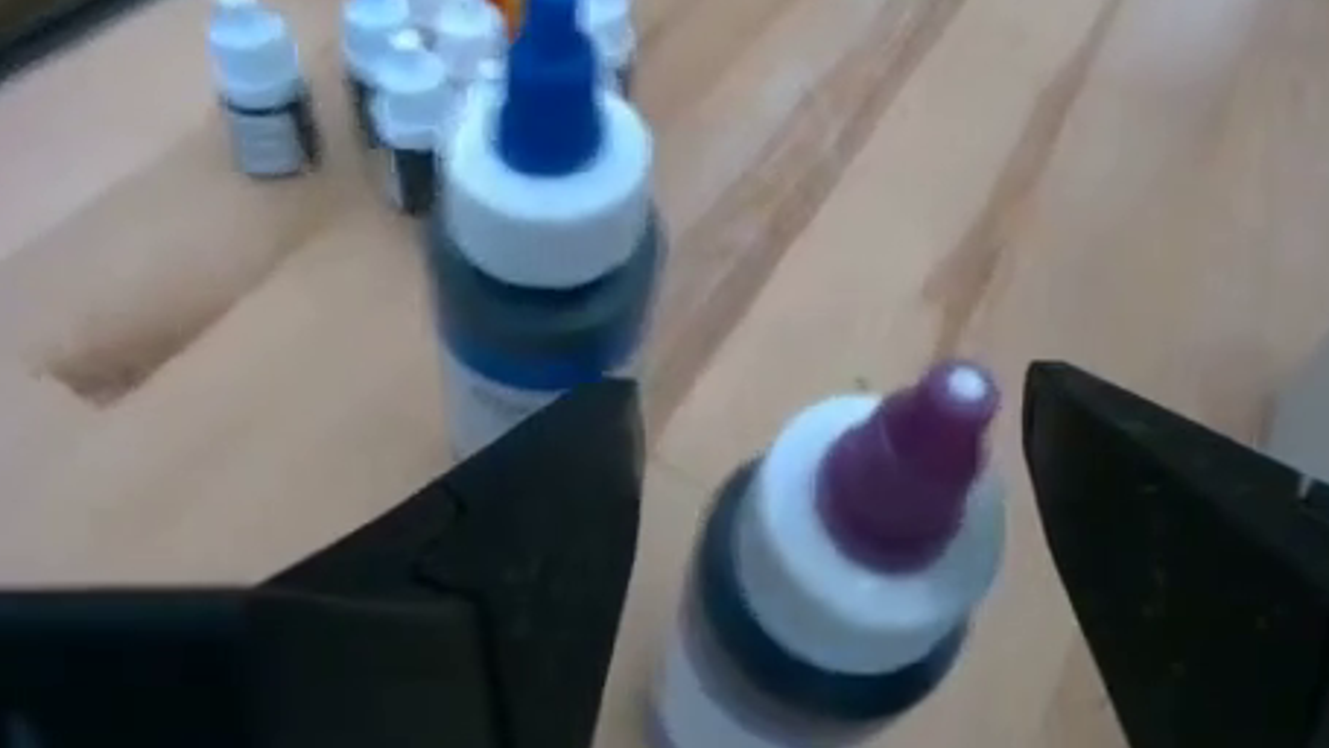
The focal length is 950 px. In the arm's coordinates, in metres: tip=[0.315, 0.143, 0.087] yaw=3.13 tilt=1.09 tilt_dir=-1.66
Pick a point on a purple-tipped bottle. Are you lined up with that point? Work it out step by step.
Purple-tipped bottle: at (836, 542)
Going straight down, the gripper lands at: (837, 398)
Offset right in the image ≈ -0.001 m
Offset up in the image ≈ -0.018 m
Image right, in the arm's axes = (cos(yaw), sin(yaw)) = (cos(3.13), sin(3.13)) = (-1.000, 0.012)
Image up, in the arm's axes = (-sin(yaw), cos(yaw)) = (-0.012, -1.000)
Move = offset right · image right + offset up · image up = -0.001 · (-1.000, 0.012) + (-0.018) · (-0.012, -1.000) = (0.001, 0.018) m
New position = tip + move = (0.315, 0.143) + (0.001, 0.018) = (0.316, 0.161) m
Distance to move = √(0.001² + 0.018²) = 0.018 m
Lined up (within 0.02 m)? 0.018 < 0.02, so yes
